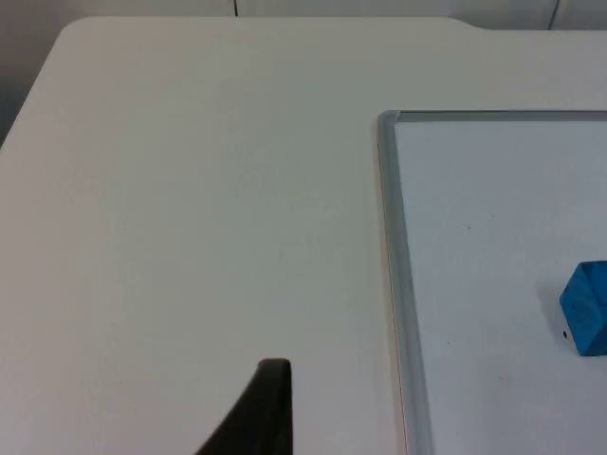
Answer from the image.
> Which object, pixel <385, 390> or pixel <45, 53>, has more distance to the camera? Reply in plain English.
Pixel <45, 53> is farther.
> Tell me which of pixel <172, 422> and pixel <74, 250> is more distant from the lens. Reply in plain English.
I'd go with pixel <74, 250>.
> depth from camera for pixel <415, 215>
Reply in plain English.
I'd say 20.0 inches.
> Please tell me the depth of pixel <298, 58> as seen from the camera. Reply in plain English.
Estimated at 26.5 inches.
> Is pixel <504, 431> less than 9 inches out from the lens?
No
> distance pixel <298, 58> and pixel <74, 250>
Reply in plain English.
Around 13.5 inches, point to point.
